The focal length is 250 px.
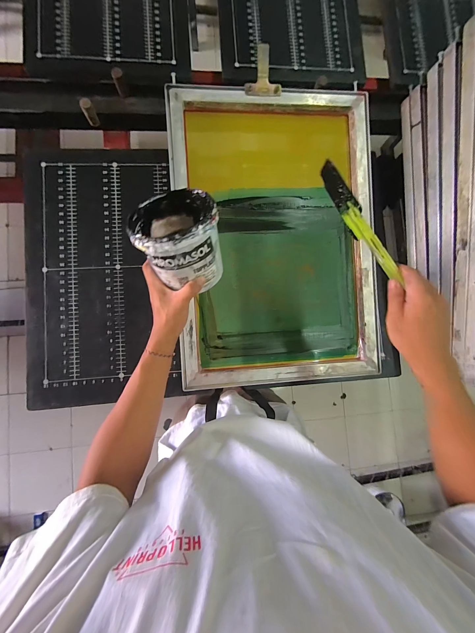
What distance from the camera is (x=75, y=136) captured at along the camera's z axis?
2.221 ft

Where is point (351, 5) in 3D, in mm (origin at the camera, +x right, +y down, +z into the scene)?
(320, -873, 692)

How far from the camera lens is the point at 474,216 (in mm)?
458

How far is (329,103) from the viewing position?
57.4 cm

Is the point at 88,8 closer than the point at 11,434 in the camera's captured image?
Yes

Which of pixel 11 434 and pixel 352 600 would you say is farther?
pixel 11 434

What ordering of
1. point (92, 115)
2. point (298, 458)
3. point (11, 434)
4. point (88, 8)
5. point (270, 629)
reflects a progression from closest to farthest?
point (270, 629)
point (298, 458)
point (92, 115)
point (88, 8)
point (11, 434)

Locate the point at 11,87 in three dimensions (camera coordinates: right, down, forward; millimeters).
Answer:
(-494, -500, 539)

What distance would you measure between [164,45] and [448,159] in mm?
721

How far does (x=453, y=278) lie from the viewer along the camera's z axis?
0.506m

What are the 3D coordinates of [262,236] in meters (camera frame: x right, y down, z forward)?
(0.061, -0.198, 0.610)

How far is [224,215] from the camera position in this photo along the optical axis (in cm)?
58.0

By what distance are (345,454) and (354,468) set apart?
75 mm

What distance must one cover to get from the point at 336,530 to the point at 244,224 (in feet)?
1.854

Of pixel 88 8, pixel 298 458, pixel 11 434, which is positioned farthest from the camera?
pixel 11 434

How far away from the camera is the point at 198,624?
0.166 meters

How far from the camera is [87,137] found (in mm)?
693

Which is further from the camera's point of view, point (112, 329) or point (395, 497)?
point (395, 497)

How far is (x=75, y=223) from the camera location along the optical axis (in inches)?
22.42

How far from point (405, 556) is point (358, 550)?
51mm

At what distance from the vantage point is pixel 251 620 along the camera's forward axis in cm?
16.7

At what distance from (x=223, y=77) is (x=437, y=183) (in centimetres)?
58.6

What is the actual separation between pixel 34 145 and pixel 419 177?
3.164 feet
